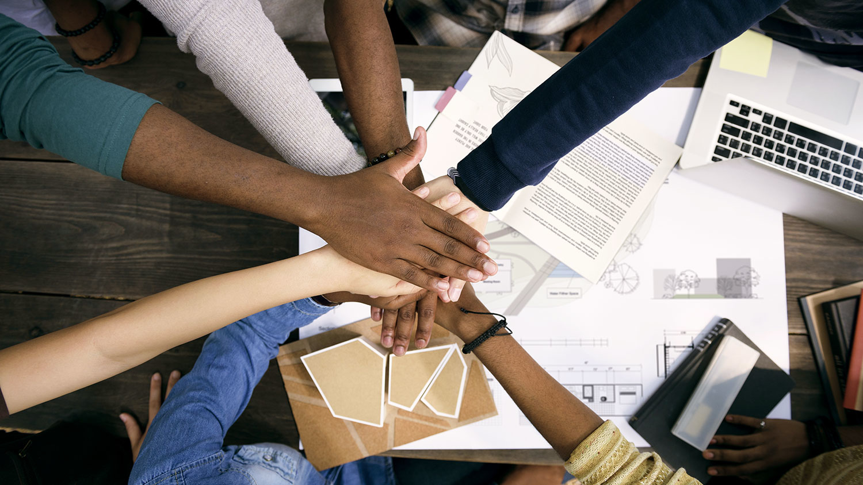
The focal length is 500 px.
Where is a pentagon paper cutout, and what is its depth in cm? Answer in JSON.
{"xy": [350, 380], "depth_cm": 65.2}
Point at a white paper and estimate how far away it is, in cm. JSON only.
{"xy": [617, 312], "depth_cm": 65.8}
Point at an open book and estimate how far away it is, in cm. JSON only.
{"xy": [576, 179], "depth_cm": 66.8}
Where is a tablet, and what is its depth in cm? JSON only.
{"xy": [343, 113], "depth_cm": 67.5}
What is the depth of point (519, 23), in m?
0.699
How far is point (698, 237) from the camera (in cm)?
66.5
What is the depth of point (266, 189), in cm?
52.4
